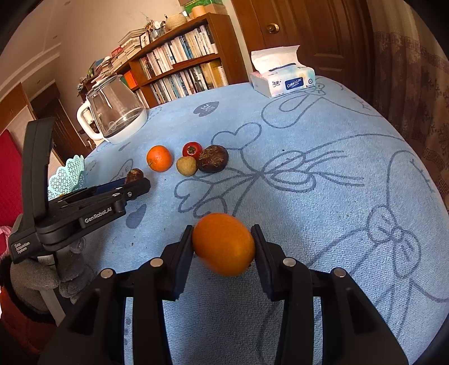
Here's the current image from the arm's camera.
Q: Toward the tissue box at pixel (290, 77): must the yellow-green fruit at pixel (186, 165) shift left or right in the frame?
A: right
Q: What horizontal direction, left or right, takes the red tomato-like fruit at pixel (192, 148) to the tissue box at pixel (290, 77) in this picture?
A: right
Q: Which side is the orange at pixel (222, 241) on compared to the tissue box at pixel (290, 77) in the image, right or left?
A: left
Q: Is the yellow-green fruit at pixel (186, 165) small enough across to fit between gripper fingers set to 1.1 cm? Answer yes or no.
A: no
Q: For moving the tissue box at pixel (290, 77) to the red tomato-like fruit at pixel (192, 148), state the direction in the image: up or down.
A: down
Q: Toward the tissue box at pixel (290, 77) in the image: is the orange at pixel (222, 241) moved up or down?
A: up
